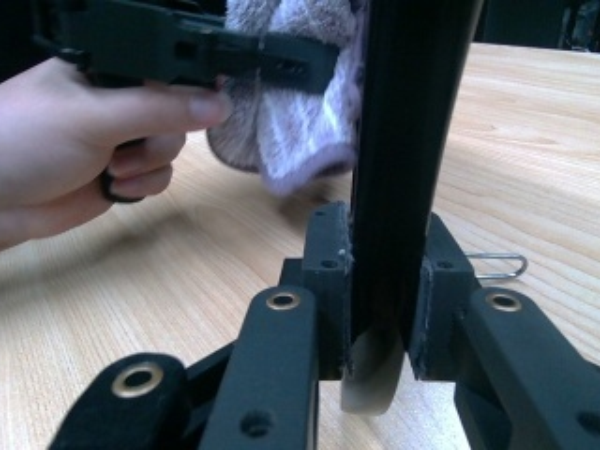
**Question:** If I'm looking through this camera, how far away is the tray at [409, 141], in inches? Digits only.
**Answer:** 2.5

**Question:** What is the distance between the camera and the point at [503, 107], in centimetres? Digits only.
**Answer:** 35.1

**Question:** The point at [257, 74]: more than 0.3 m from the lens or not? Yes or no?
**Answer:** No

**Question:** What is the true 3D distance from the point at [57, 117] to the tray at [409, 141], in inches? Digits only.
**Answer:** 7.1

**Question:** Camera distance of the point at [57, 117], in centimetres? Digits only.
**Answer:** 18.9

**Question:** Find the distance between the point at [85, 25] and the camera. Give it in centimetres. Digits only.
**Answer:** 17.6

